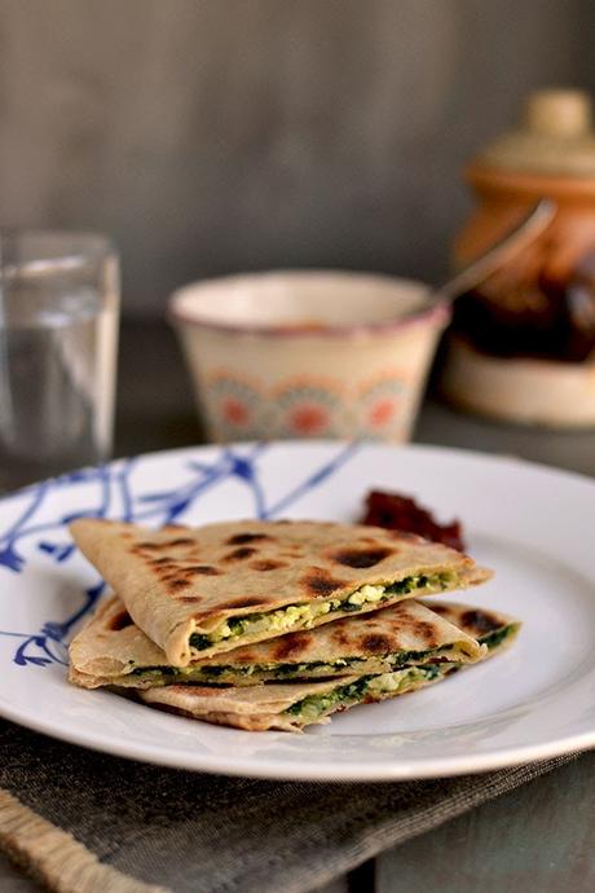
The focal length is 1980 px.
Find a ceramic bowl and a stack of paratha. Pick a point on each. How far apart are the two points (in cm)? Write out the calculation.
Ceramic bowl: pixel (307, 353), depth: about 86.3 cm
Stack of paratha: pixel (276, 616), depth: about 63.2 cm
Offset across the image: about 9.5 cm
Depth offset = 86.3 - 63.2 = 23.1 cm
Straight-line distance = sqrt(offset across the image^2 + depth offset^2) = sqrt(9.5^2 + 23.1^2) = 25.0 cm
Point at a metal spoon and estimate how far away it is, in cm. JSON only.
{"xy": [498, 253], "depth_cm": 91.6}
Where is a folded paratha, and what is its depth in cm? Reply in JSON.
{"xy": [261, 576], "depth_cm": 65.0}
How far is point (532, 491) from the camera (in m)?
0.778
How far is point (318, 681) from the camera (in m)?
0.624
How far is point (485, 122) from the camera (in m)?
1.129
